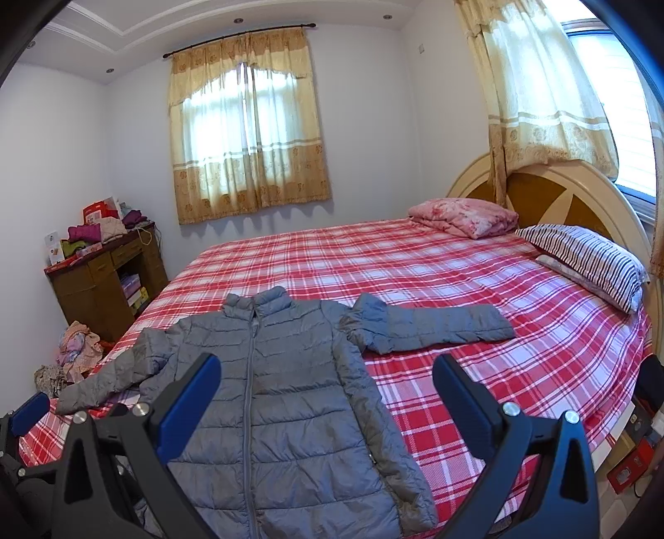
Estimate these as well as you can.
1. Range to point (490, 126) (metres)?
1.04 meters
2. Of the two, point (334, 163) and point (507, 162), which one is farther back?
point (334, 163)
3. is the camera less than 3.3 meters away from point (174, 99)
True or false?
true
